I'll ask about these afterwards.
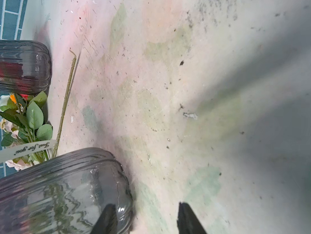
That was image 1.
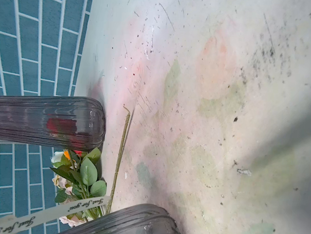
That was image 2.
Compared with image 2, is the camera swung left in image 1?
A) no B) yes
A
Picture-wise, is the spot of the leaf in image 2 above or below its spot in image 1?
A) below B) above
A
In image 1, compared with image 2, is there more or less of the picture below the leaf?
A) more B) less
A
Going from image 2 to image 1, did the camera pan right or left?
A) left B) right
B
